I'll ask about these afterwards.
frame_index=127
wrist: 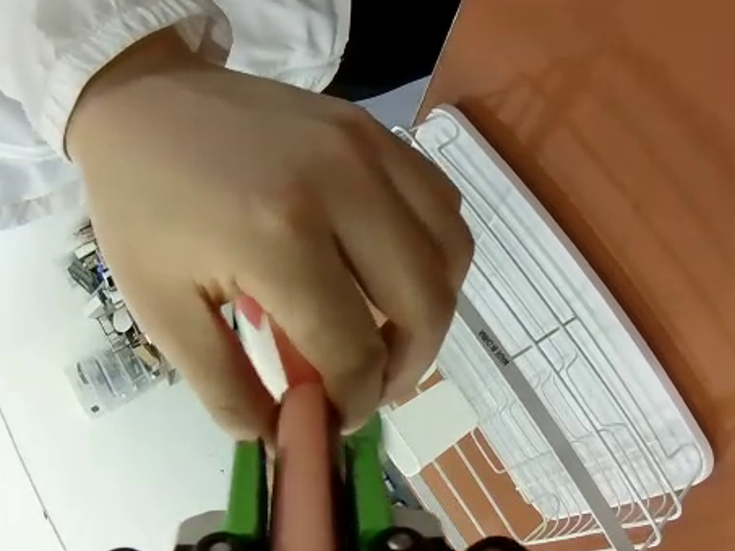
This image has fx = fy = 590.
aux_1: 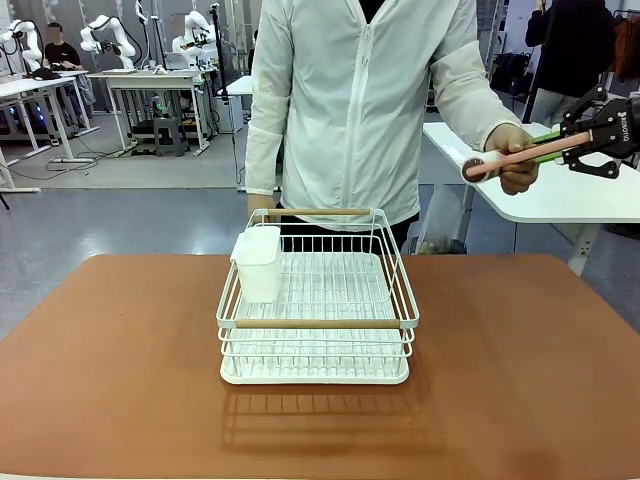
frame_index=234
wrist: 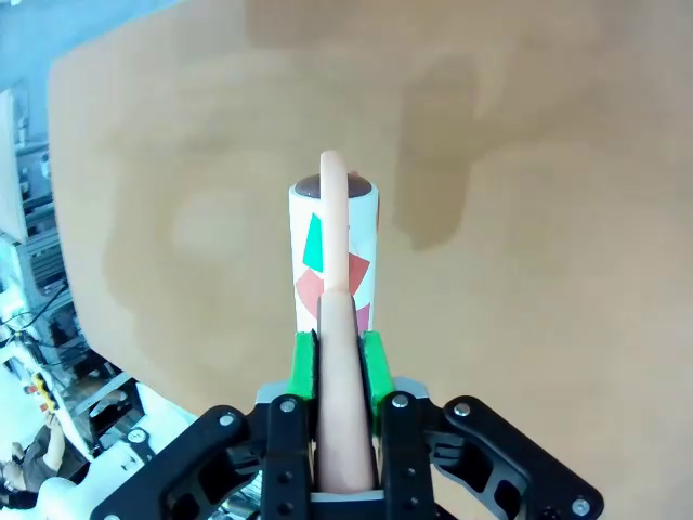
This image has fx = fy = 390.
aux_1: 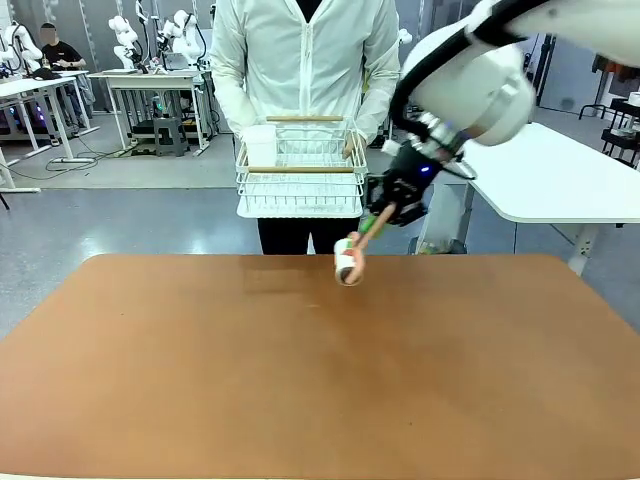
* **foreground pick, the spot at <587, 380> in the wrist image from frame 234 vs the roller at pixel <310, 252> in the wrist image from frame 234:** roller at pixel <310, 252> in the wrist image from frame 234
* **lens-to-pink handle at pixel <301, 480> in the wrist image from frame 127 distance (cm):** 12
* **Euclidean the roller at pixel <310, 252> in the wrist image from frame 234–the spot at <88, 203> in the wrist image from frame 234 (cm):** 58
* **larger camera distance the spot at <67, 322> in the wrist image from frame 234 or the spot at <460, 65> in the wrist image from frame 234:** spot at <67, 322> in the wrist image from frame 234
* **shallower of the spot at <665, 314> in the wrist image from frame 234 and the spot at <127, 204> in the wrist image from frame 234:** spot at <665, 314> in the wrist image from frame 234
